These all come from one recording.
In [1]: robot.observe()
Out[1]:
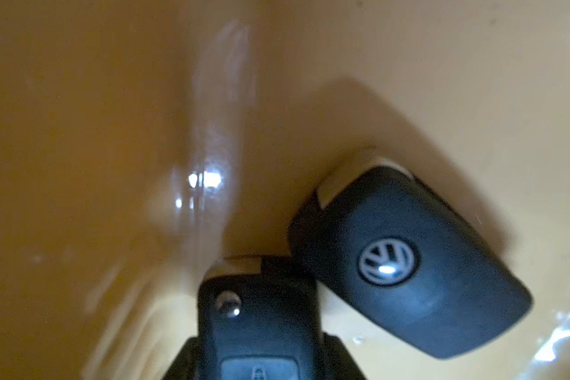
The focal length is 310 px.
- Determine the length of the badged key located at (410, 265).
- 2.4 in
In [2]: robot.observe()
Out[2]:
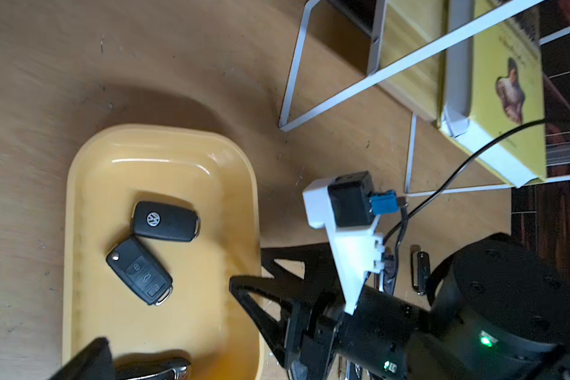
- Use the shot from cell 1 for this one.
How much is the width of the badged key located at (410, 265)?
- 1.3 in
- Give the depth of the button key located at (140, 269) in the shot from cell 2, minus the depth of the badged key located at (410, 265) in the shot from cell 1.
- 8.5 in
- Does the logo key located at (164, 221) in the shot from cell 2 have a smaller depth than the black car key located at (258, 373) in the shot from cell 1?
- nope
